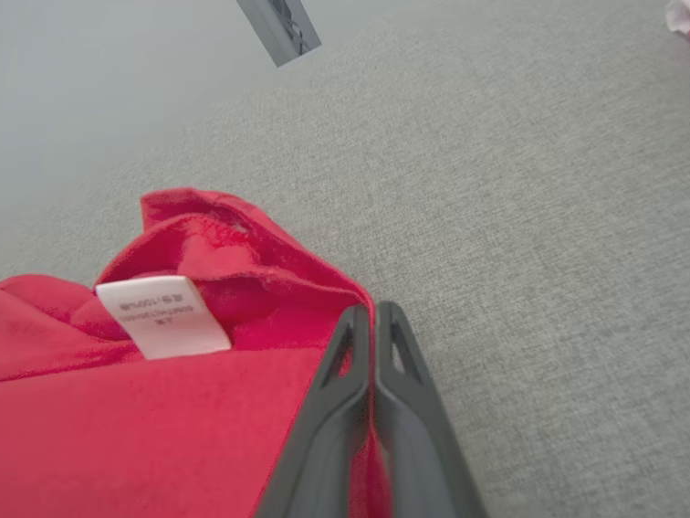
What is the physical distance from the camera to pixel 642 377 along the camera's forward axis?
11.2cm

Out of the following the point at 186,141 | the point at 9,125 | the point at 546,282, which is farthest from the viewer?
the point at 9,125

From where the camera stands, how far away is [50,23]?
0.575 m

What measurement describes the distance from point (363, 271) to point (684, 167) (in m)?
0.114

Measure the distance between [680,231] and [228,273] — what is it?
0.441ft

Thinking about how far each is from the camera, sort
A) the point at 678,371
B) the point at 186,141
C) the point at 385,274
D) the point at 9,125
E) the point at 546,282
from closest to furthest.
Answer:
the point at 678,371 < the point at 546,282 < the point at 385,274 < the point at 186,141 < the point at 9,125

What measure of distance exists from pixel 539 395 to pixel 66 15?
688 mm

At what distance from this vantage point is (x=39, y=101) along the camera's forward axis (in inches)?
25.14

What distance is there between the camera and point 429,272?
15.7cm

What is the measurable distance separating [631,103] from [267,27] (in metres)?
0.556

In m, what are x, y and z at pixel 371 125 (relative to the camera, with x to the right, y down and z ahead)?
(0.013, -0.067, 0.231)

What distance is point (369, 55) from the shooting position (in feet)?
0.962

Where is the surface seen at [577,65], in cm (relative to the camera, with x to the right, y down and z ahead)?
(10.3, -8.6, 19.7)

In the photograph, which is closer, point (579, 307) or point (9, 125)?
point (579, 307)

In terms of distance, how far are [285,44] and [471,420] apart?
62.9cm

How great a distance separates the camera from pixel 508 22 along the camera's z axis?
24.5cm

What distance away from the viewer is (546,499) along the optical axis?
0.107 m

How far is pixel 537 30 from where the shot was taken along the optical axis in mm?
228

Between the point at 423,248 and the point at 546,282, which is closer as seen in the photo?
the point at 546,282

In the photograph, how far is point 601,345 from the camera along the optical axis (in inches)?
4.76

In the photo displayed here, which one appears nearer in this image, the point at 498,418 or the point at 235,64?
the point at 498,418

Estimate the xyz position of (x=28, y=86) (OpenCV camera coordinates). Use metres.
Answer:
(-0.422, -0.230, 0.622)

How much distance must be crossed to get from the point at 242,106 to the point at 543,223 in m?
0.249
